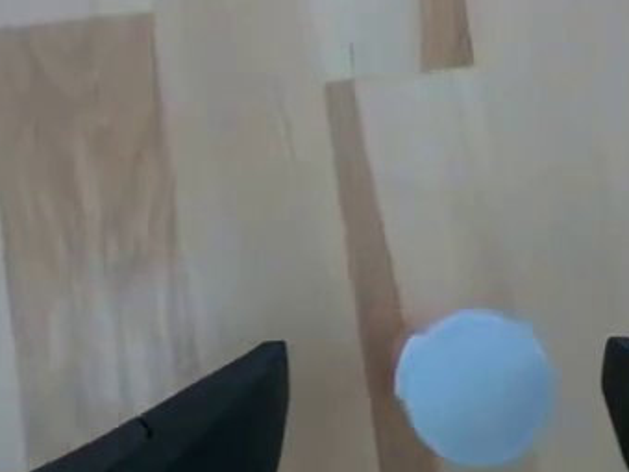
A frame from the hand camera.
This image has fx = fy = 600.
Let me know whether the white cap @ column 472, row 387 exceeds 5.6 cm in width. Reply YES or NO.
NO.
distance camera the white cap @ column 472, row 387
Roughly 104 mm.
